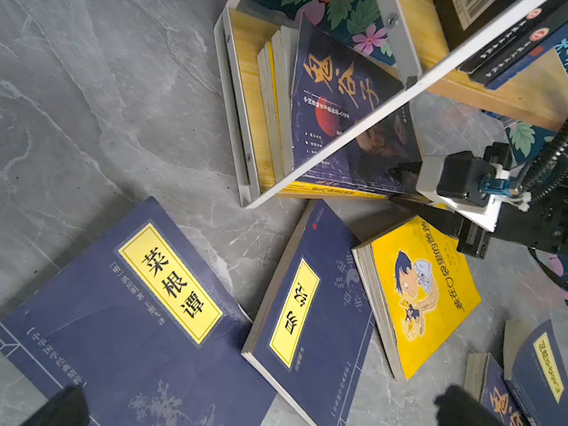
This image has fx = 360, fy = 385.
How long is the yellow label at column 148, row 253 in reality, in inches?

3.6 inches.

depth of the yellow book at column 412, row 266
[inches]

17.0 inches.

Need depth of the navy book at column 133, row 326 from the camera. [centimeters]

25.6 centimeters.

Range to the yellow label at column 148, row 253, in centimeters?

27.1 centimeters.

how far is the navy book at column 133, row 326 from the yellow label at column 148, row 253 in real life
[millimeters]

49 millimeters.

